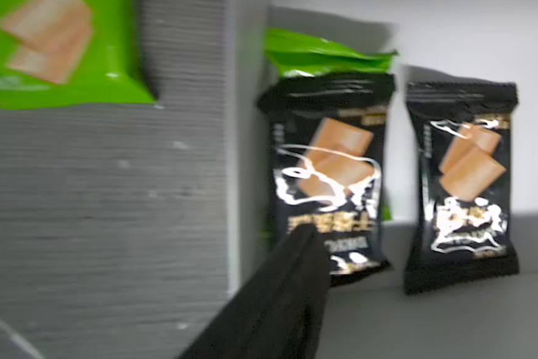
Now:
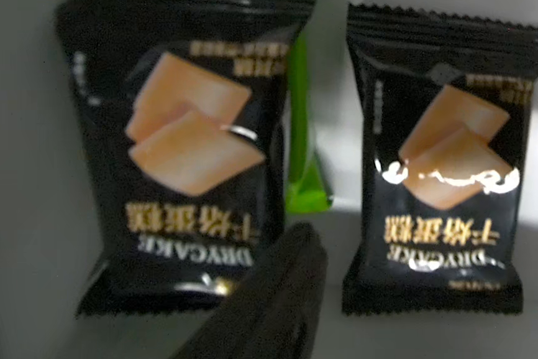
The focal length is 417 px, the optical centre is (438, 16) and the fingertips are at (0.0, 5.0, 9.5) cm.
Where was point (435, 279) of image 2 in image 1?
[466, 254]
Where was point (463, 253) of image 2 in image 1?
[481, 231]
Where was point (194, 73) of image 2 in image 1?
[342, 127]
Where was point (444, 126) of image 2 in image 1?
[465, 147]
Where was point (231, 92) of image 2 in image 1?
[363, 135]
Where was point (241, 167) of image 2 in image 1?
[363, 182]
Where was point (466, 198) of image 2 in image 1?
[481, 191]
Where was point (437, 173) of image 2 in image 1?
[463, 178]
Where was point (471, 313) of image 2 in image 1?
[488, 279]
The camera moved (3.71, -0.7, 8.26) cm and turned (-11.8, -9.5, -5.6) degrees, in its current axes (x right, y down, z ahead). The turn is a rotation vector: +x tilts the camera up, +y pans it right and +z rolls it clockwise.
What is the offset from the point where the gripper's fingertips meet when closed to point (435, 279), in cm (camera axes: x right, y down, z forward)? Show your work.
Match in image 1: (466, 254)
Lens distortion: small
Without the rotation = (466, 254) rotated by (11.8, 9.5, 5.6) degrees = (513, 159)
Disparity in y = 159 - 279 = -120 px
Pixels from centre = 159 - 16 = 143 px
Depth = (focal length * move down - pixels from centre * move ahead) / disparity = (417 * (-0.7) - 143 * 8.26) / (-120) = (-291.9 - 1181.18) / (-120) = -1473.08 / (-120) = 12.3 cm
Right of the camera: about -0.1 cm
Down from the camera: about 7.3 cm
From the fingertips = (right, down, depth) - fingertips = (-0.1, 7.3, 12.3) - (0.0, 5.0, 9.5) = (-0.1, 2.3, 2.8) cm
Between the fingers? no
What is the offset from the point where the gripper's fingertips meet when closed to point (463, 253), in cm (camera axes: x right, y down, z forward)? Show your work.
Match in image 1: (481, 231)
Lens distortion: small
Without the rotation = (481, 231) rotated by (11.8, 9.5, 5.6) degrees = (530, 142)
Disparity in y = 142 - 253 = -111 px
Pixels from centre = 142 - 16 = 126 px
Depth = (focal length * move down - pixels from centre * move ahead) / disparity = (417 * (-0.7) - 126 * 8.26) / (-111) = (-291.9 - 1040.76) / (-111) = -1332.66 / (-111) = 12.0 cm
Right of the camera: about 0.7 cm
Down from the camera: about 6.4 cm
From the fingertips = (right, down, depth) - fingertips = (0.7, 6.4, 12.0) - (0.0, 5.0, 9.5) = (0.7, 1.4, 2.5) cm
Between the fingers? no
